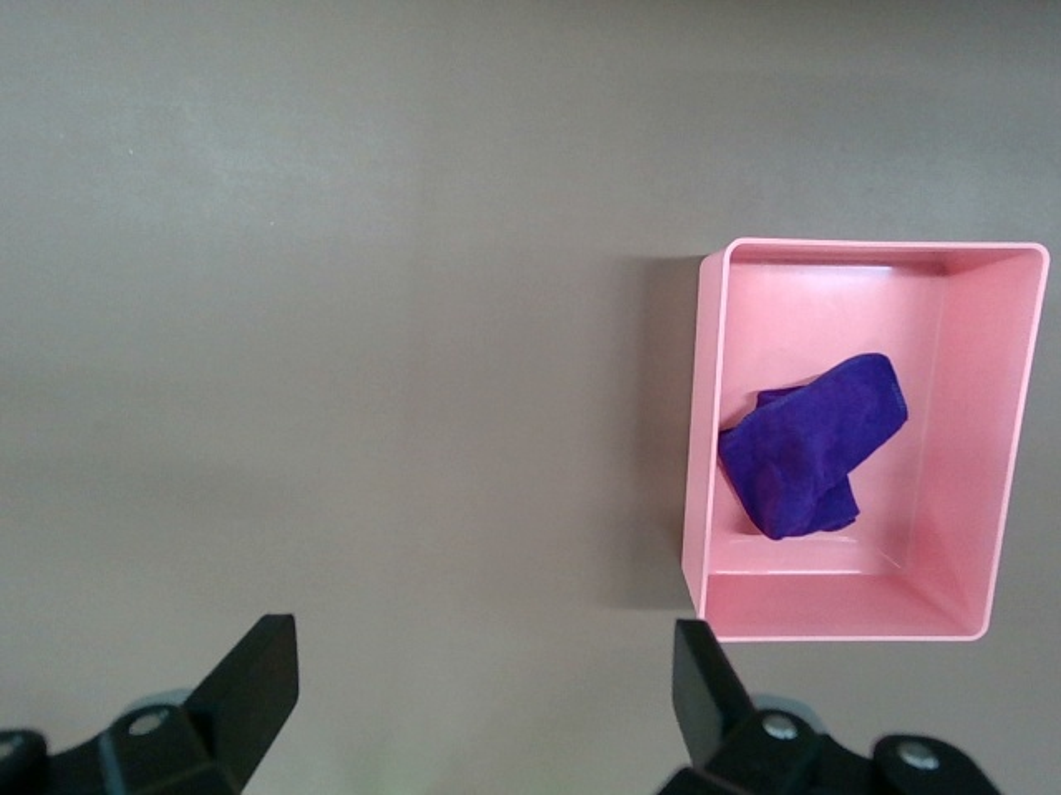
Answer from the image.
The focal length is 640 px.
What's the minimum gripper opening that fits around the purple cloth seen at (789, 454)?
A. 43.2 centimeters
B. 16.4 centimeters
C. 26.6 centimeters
B
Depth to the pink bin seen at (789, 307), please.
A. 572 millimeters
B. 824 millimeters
A
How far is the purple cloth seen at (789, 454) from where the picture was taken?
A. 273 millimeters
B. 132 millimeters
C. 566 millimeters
C
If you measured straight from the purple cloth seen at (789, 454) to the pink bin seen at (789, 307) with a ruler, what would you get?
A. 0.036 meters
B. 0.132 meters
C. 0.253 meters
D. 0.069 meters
B
